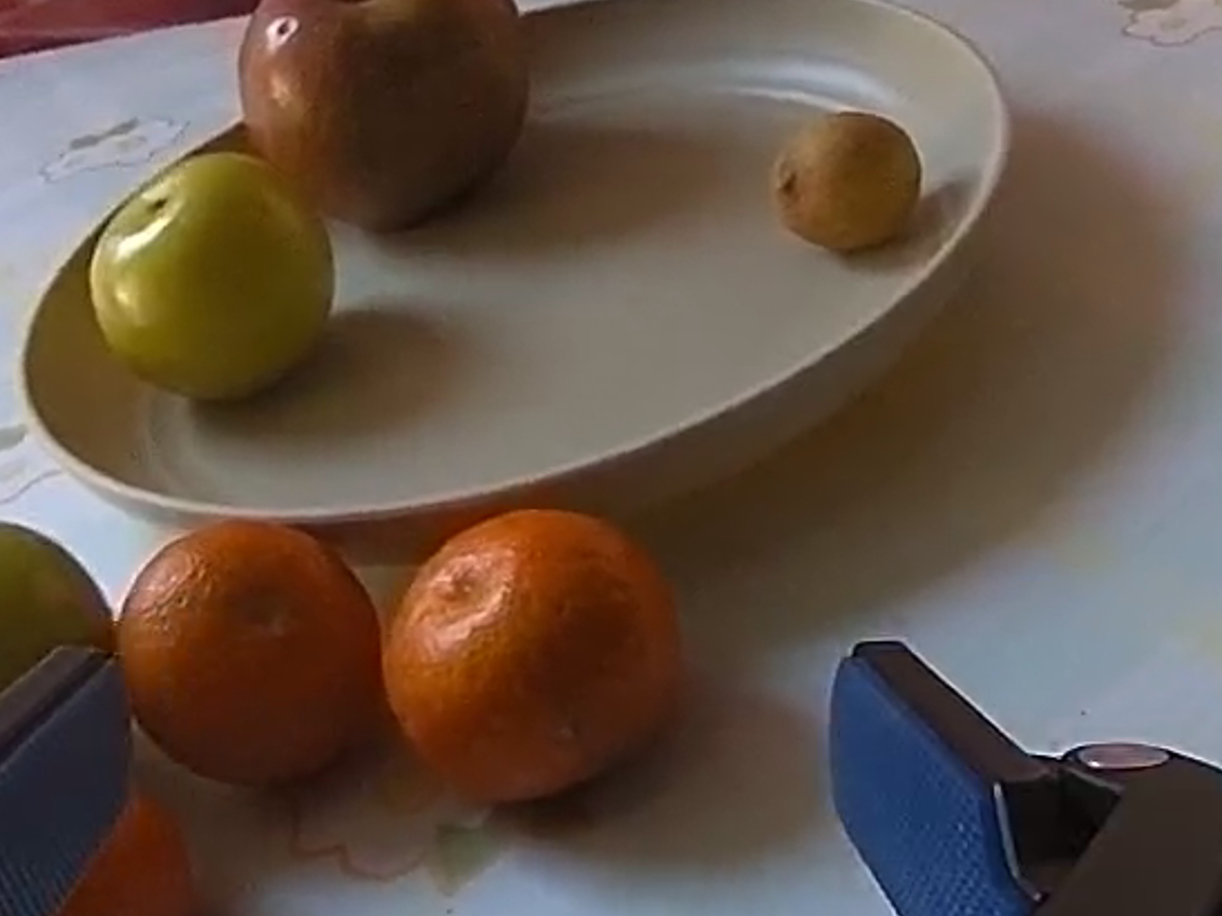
Q1. If the wrist turned the camera away from the green apple at 215,275, would it be turning right or left? Format: JSON
A1. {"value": "right"}

Q2. Suppose the small brown fruit at 845,179 gets packed so it sits right over the dark red apple at 378,72. In the photo, does the small brown fruit at 845,179 move right or left? Format: JSON
A2. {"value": "left"}

Q3. If y coordinates were measured upward from the bottom edge of the photo, which of the dark red apple at 378,72 or the green apple at 215,275 would have the larger y? Format: JSON
A3. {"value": "the dark red apple"}

Q4. If the green apple at 215,275 were spun around to face directly toward the small brown fruit at 845,179, which side of the picture would it be facing, right or left? Format: JSON
A4. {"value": "right"}

